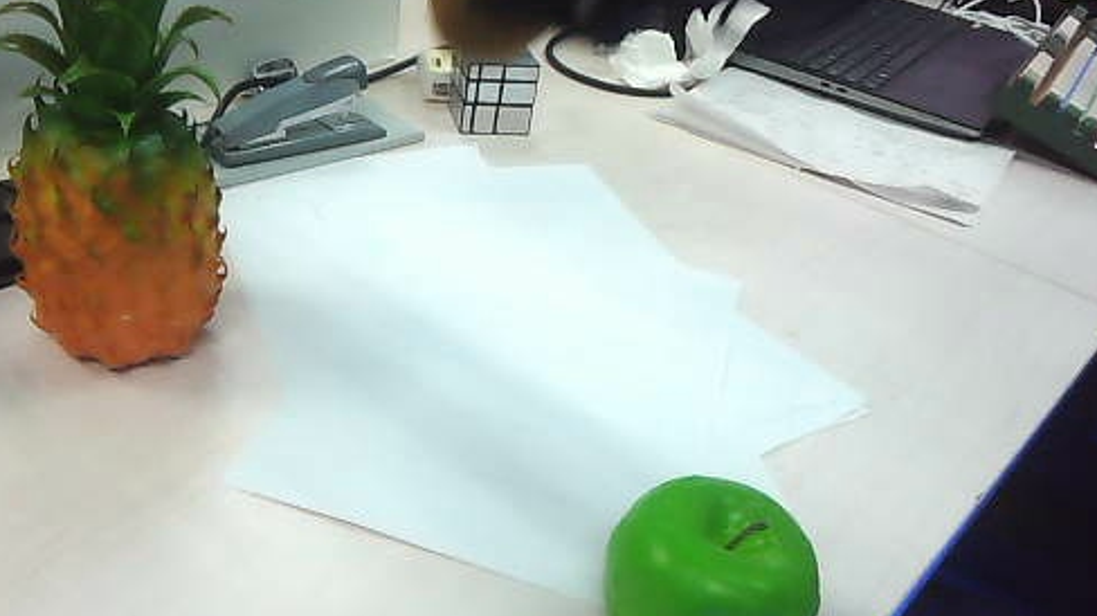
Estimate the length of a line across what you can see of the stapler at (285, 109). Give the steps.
Real size ≈ 5.0 cm
Edge pixels: (278, 86), (300, 154)
Apparent size = √((300 − 278)² + (154 − 86)²) = 71 px
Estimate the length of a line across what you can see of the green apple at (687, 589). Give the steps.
Real size ≈ 7.7 cm
Edge pixels: (605, 589), (817, 589)
Apparent size = 817 − 605 = 212 px
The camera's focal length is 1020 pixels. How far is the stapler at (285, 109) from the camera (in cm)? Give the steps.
Distance = focal length × real size ÷ apparent size = 1020 × 5.0 ÷ 71 = 71.8 cm
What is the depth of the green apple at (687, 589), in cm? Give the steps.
Distance = focal length × real size ÷ apparent size = 1020 × 7.7 ÷ 212 = 37.0 cm
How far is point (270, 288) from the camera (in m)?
0.596
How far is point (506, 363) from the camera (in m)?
0.560
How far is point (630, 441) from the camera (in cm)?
51.7
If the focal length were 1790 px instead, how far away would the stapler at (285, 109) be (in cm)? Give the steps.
Distance = focal length × real size ÷ apparent size = 1790 × 5.0 ÷ 71 = 126.1 cm
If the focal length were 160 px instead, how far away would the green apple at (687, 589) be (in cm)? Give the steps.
Distance = focal length × real size ÷ apparent size = 160 × 7.7 ÷ 212 = 5.8 cm
